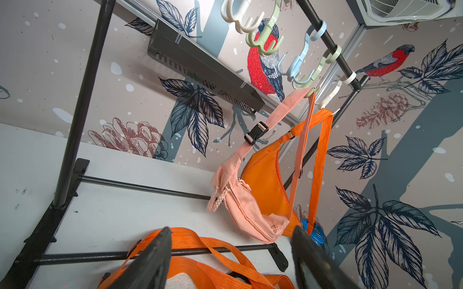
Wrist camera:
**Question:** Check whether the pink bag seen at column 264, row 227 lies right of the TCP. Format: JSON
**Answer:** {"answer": true}

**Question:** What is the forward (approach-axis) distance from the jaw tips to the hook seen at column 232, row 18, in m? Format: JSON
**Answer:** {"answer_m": 0.290}

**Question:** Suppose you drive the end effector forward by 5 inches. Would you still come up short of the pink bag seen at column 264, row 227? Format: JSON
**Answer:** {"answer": true}

